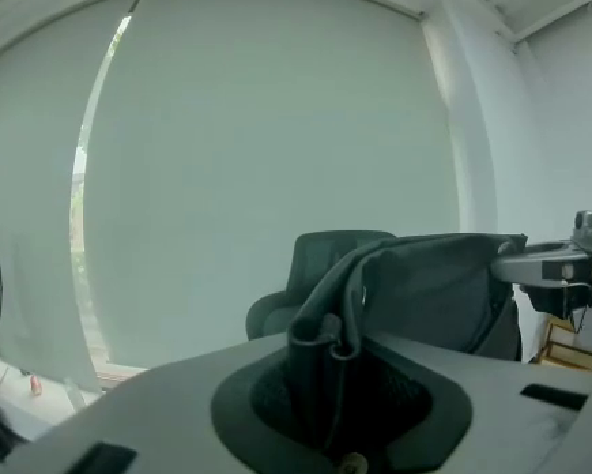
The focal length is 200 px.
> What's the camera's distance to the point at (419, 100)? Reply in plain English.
Around 0.875 m.
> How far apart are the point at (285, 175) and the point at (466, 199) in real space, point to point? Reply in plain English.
approx 0.974 m
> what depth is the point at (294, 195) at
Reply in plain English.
Estimated at 0.805 m.
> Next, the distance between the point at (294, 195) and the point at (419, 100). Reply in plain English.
Estimated: 0.911 m.
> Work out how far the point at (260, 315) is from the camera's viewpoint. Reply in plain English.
0.496 m, roughly.
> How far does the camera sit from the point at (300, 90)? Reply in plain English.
Looks like 0.788 m.
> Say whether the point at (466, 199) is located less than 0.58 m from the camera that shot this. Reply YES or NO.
NO
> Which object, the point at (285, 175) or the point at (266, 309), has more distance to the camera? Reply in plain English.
The point at (285, 175) is further away.
